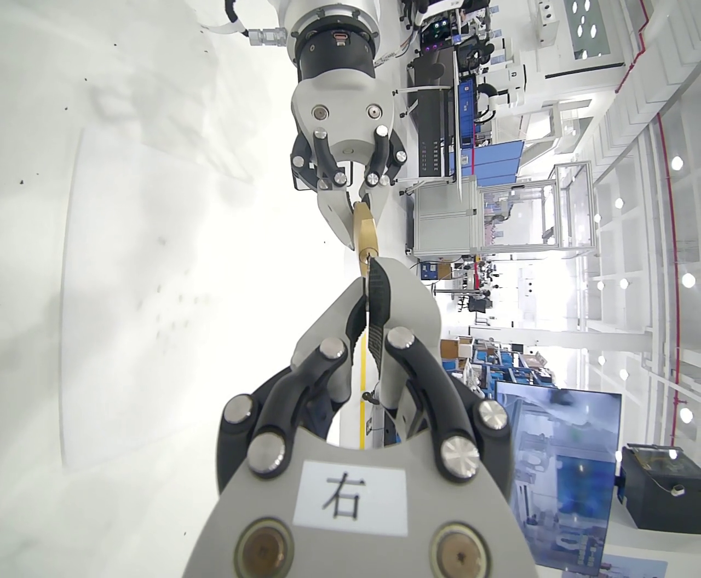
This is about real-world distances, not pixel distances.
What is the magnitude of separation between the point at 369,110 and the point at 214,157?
20.9 cm

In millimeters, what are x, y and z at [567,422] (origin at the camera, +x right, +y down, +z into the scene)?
(1498, 1034, 1706)

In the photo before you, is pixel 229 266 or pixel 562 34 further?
pixel 562 34

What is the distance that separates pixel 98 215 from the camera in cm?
21.7

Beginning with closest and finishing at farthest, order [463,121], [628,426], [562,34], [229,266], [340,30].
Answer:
[340,30]
[229,266]
[463,121]
[628,426]
[562,34]

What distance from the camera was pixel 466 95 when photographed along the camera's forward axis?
2658mm

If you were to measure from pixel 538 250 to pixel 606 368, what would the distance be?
524.5cm

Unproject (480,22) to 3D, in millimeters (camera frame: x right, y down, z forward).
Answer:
(2246, -4454, 4262)

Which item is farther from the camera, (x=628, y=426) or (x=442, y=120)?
(x=628, y=426)

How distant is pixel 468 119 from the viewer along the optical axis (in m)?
2.654

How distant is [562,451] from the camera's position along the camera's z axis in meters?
1.702

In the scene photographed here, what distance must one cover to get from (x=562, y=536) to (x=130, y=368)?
291.8 centimetres

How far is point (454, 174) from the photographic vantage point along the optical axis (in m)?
2.737

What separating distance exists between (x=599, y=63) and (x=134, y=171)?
25.681 feet

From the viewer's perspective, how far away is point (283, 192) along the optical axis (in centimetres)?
41.6

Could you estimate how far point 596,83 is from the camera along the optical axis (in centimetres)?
475.5

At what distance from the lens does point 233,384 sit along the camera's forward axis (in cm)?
33.3
